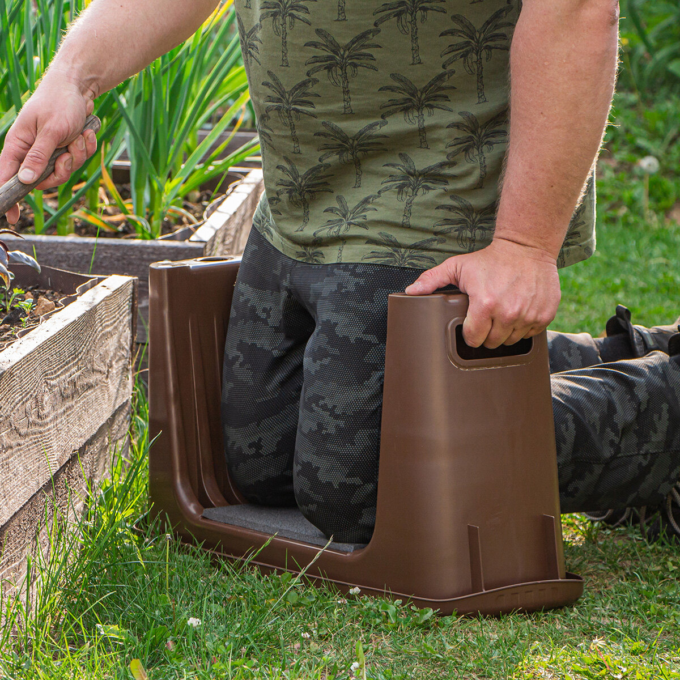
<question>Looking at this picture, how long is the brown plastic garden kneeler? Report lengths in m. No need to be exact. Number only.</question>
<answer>0.6</answer>
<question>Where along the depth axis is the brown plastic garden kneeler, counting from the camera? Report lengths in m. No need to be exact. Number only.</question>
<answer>1.5</answer>
